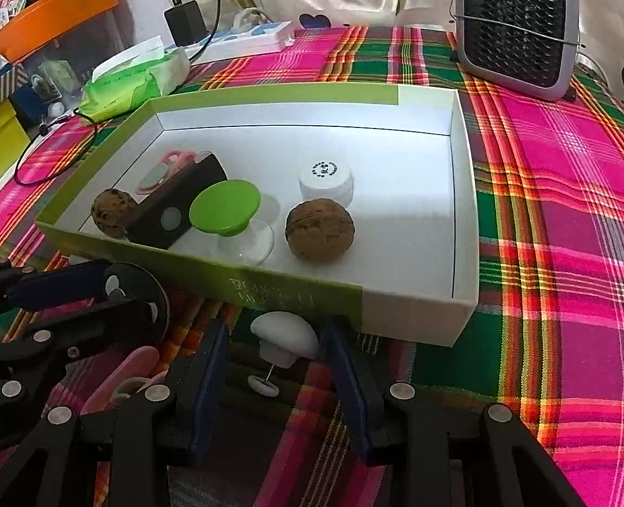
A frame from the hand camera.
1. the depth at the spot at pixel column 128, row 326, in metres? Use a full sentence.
The estimated depth of the spot at pixel column 128, row 326 from the camera is 0.119 m.
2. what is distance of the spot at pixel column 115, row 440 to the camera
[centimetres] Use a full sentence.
The spot at pixel column 115, row 440 sits 5.5 cm from the camera.
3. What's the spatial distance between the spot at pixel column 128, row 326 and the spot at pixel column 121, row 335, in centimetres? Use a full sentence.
The distance of the spot at pixel column 128, row 326 from the spot at pixel column 121, row 335 is about 0.5 cm.
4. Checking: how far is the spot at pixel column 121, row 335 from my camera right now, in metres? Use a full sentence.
The estimated depth of the spot at pixel column 121, row 335 from the camera is 0.118 m.
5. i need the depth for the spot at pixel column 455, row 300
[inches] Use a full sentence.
Seen from the camera, the spot at pixel column 455, row 300 lies at a depth of 3.8 in.
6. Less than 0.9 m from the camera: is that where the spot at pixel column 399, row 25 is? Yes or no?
Yes.
